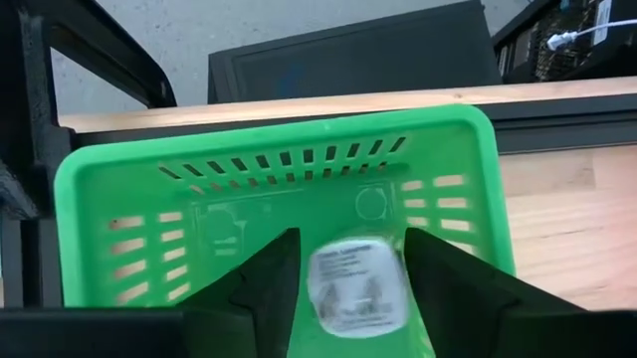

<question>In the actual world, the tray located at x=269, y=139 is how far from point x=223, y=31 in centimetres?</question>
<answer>106.5</answer>
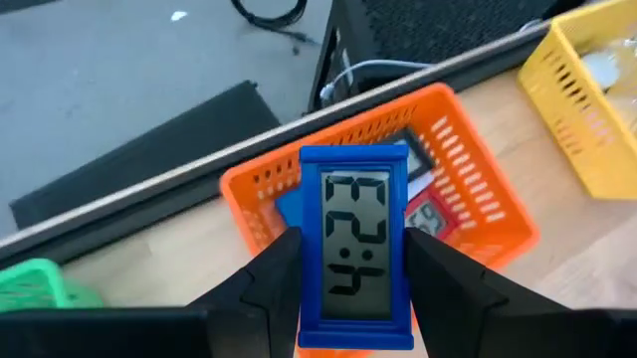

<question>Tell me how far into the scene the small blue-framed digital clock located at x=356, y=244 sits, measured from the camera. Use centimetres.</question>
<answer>10.0</answer>
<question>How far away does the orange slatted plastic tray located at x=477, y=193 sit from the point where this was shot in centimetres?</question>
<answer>20.9</answer>
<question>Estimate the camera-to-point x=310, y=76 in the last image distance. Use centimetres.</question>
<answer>124.2</answer>
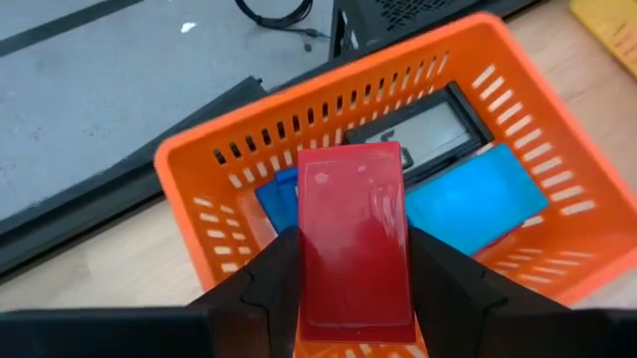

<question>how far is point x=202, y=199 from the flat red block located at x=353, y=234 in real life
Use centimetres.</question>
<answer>6.2</answer>
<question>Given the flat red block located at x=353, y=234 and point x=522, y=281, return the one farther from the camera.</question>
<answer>point x=522, y=281</answer>
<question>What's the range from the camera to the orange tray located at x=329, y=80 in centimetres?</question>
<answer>12.4</answer>
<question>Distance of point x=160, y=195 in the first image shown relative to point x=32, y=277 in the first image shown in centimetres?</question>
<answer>5.3</answer>
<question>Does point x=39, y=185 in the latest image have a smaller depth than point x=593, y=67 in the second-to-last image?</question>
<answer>no</answer>
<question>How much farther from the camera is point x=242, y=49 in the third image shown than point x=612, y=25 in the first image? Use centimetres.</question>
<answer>66.9</answer>
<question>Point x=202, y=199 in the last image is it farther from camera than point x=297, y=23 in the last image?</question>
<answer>no</answer>
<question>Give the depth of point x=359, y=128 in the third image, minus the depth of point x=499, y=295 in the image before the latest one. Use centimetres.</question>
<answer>8.6</answer>
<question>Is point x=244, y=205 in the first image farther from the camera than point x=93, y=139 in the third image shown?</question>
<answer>no</answer>
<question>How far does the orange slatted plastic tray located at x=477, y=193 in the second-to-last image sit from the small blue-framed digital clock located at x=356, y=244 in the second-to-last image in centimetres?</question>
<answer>14.2</answer>
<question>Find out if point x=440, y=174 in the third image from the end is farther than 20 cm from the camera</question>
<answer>no</answer>
